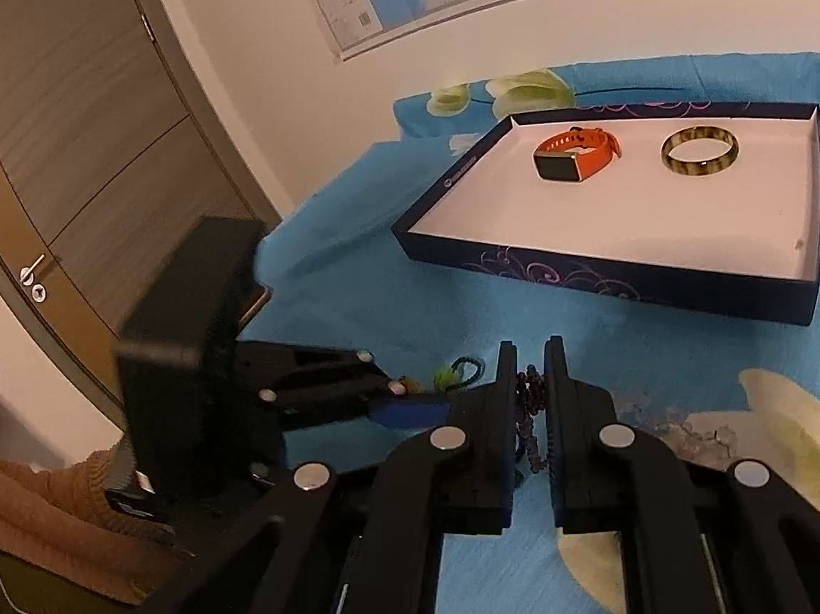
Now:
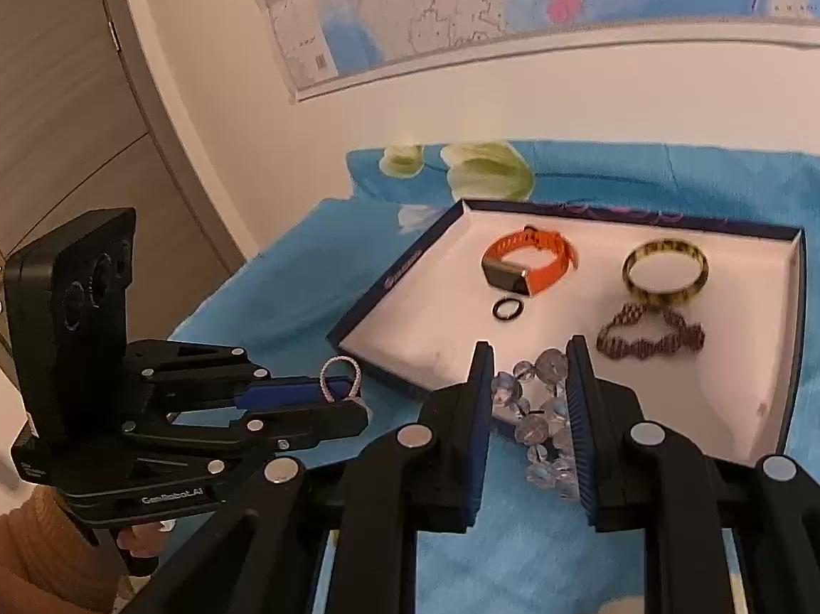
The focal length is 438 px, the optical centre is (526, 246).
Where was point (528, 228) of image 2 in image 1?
[574, 129]
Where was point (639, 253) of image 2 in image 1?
[675, 139]
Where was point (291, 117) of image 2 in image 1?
[335, 78]
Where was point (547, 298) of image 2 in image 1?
[596, 179]
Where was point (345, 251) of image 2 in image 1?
[401, 177]
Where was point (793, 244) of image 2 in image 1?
[811, 120]
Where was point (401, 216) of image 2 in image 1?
[452, 143]
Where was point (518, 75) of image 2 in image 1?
[554, 7]
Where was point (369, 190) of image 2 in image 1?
[416, 133]
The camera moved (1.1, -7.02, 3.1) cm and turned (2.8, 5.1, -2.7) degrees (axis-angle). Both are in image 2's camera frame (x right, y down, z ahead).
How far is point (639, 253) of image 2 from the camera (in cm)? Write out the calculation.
Same point in image 1: (675, 139)
Lens distortion: too large to triangulate
Estimated depth ≈ 31.4 cm
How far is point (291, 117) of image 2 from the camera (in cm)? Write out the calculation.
Same point in image 1: (335, 78)
Lens distortion: too large to triangulate
Estimated depth ≈ 66.4 cm
